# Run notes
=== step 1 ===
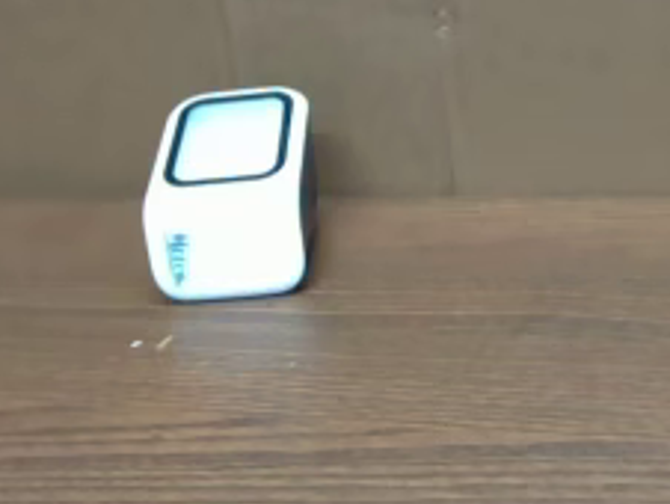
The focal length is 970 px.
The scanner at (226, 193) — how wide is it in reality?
About 9.0 centimeters.
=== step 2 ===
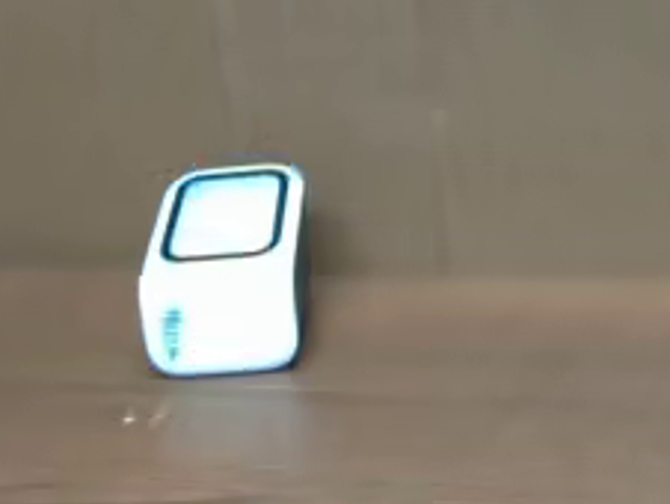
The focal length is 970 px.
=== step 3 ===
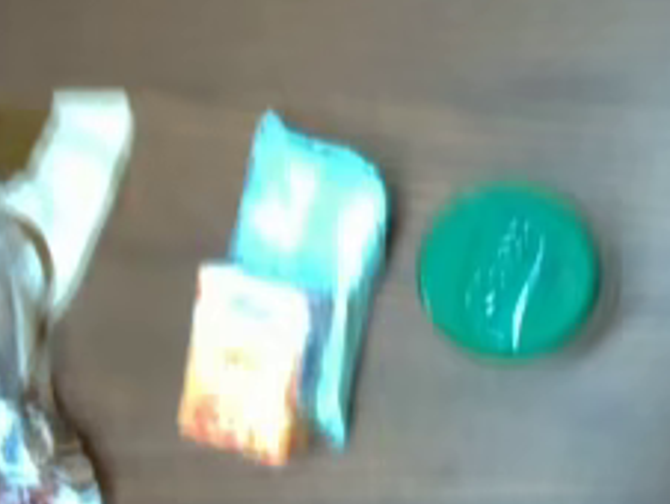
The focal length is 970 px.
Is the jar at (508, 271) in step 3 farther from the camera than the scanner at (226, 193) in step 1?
No.
